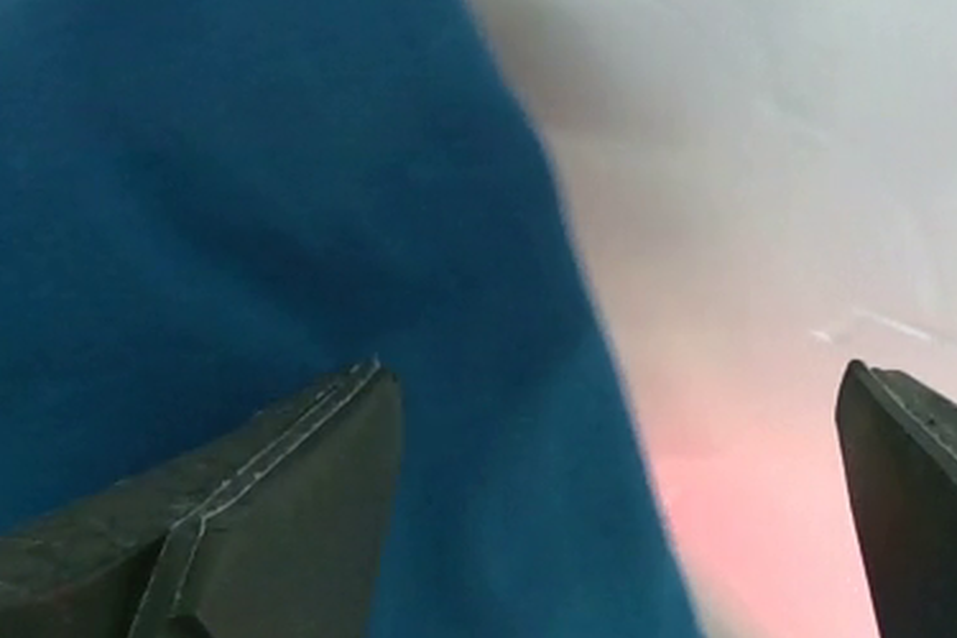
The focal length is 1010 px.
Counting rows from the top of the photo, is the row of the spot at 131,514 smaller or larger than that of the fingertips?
larger
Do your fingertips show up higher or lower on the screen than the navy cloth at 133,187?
lower
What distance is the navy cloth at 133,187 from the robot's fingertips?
~7.3 centimeters
